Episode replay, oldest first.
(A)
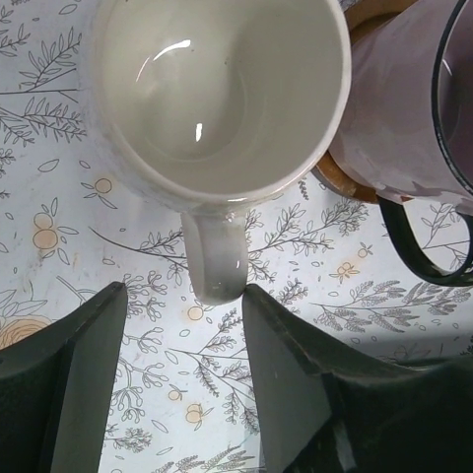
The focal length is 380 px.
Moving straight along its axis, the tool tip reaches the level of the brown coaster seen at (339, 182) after 8 cm.
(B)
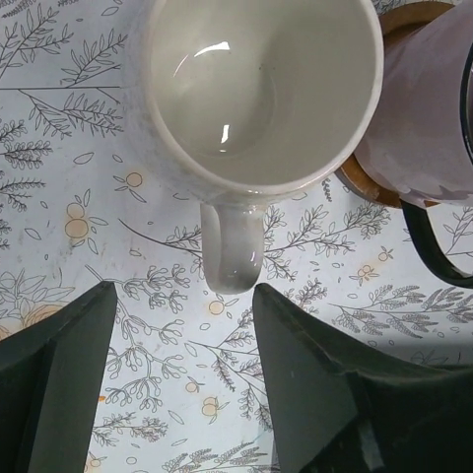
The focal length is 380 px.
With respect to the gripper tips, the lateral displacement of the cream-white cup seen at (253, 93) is 4 cm right.
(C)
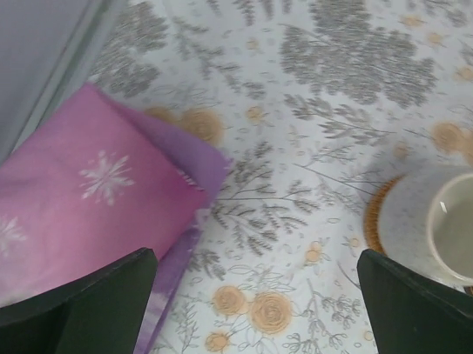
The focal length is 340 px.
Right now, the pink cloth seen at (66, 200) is 18 cm from the gripper tips.
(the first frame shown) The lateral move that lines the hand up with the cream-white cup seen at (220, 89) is 2 cm right.
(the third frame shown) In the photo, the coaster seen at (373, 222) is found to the right of the gripper.
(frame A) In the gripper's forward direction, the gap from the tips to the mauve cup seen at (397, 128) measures 4 cm.
